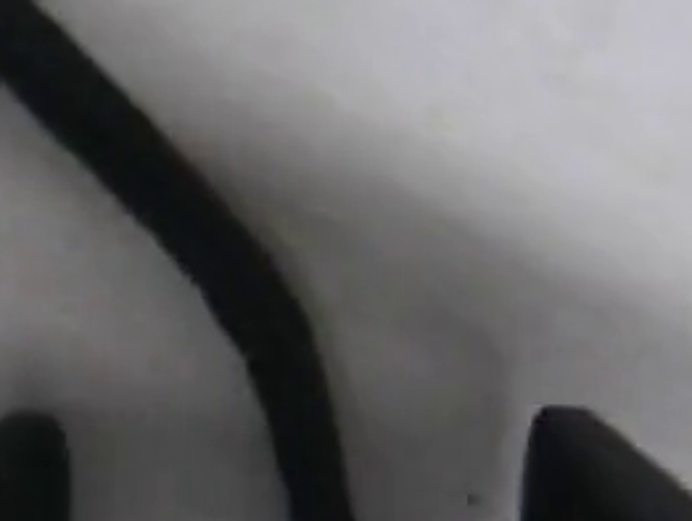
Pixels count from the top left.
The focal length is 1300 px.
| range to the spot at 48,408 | 12.4 cm |
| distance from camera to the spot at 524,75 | 12.2 cm |
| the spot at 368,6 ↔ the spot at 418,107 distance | 1.1 cm |
